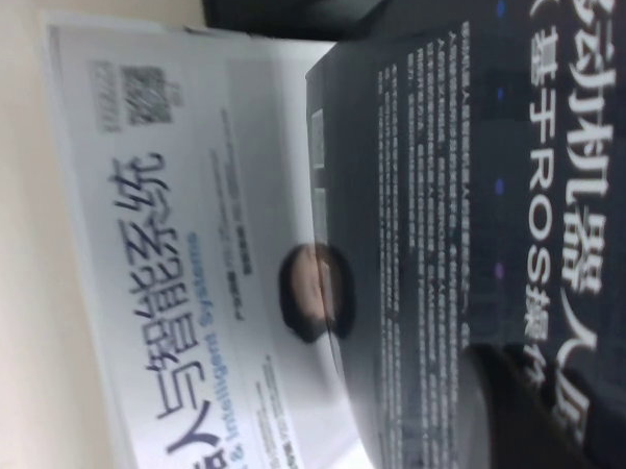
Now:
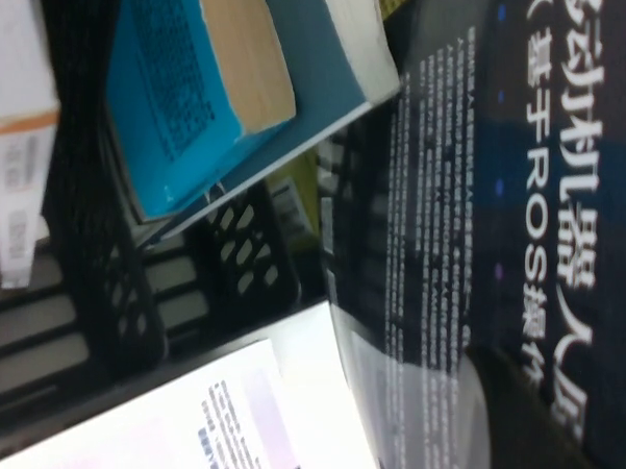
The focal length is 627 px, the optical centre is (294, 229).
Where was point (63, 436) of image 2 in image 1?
[310, 52]
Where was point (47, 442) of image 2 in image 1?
[301, 51]
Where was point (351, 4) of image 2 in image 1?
out of view
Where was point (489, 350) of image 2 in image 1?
on the gripper
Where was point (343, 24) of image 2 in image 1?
out of view
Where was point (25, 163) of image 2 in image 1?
out of view
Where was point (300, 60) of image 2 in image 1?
out of view
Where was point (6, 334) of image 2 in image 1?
out of view
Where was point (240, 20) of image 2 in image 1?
out of view
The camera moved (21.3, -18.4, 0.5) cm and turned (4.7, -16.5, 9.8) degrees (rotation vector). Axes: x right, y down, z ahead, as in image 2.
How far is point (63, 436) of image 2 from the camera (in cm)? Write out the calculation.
Same point in image 1: (310, 52)
Lens distortion: small
Without the rotation = (310, 52) rotated by (-4.7, 16.5, -9.8) degrees = (467, 84)
Shift in x = 467 − 63 = 404 px
Pixels from centre = 467 − 294 = 173 px
Depth = (focal length × move right − pixels from centre × move ahead) ÷ shift = (627 × 21.3 − 173 × 0.5) ÷ 404 = (13355.1 − 86.5) ÷ 404 = 13268.6 ÷ 404 = 32.8 cm
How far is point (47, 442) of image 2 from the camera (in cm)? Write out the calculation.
Same point in image 1: (301, 51)
Lens distortion: small
Without the rotation = (301, 51) rotated by (-4.7, 16.5, -9.8) degrees = (457, 86)
Shift in x = 457 − 47 = 410 px
Pixels from centre = 457 − 294 = 163 px
Depth = (focal length × move right − pixels from centre × move ahead) ÷ shift = (627 × 21.3 − 163 × 0.5) ÷ 410 = (13355.1 − 81.5) ÷ 410 = 13273.6 ÷ 410 = 32.4 cm
